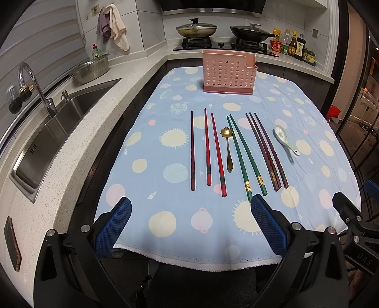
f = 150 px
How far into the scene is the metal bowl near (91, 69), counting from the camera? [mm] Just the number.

570

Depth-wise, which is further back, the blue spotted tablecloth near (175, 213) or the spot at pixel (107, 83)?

spot at pixel (107, 83)

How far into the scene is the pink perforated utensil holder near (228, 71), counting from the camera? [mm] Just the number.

404

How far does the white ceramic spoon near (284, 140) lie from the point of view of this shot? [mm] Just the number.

310

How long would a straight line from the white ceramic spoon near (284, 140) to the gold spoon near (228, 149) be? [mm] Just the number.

158

